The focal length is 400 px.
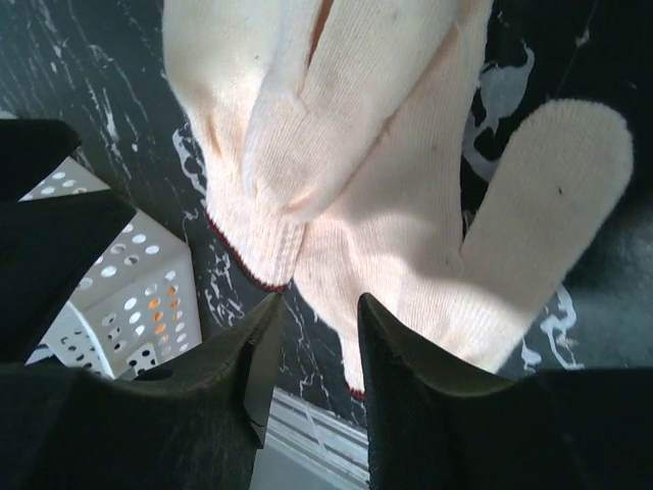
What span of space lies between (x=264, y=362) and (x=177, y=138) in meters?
0.173

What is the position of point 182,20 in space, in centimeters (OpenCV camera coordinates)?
(-5.8, -9.2, 15.9)

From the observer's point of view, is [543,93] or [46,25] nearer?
[543,93]

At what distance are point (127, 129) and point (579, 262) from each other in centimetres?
26.1

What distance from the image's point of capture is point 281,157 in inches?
5.98

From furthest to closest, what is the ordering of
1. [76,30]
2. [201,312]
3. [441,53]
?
[201,312], [76,30], [441,53]

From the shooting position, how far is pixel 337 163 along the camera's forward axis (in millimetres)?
150

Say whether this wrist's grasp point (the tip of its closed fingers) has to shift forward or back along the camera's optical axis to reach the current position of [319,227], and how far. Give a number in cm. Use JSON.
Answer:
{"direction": "forward", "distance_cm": 2.4}

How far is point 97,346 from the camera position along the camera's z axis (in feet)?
0.789

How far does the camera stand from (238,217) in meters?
0.195

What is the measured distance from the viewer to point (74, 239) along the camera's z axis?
130 millimetres

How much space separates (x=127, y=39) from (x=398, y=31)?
0.171 m

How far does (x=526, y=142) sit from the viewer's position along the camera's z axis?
0.110 metres

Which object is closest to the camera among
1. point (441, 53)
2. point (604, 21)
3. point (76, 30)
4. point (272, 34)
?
point (604, 21)

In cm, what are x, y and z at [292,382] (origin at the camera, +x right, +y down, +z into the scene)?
(-2.6, 9.7, 29.2)

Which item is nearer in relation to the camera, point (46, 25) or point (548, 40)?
point (548, 40)

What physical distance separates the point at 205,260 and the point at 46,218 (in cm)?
16.1

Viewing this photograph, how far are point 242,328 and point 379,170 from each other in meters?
0.074

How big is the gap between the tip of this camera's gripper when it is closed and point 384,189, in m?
0.048

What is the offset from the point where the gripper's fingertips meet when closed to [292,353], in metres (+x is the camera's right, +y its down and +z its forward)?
(-0.021, 0.051, 0.121)

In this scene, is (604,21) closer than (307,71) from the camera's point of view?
Yes

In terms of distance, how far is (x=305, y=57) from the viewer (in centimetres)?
11.9

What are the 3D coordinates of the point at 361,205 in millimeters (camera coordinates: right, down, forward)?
(13, -17, 156)

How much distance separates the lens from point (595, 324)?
128 millimetres

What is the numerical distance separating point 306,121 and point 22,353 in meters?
0.120

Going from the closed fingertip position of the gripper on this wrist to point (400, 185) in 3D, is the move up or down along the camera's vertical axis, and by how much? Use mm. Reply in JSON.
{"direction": "up", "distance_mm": 42}

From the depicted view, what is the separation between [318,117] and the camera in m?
0.133
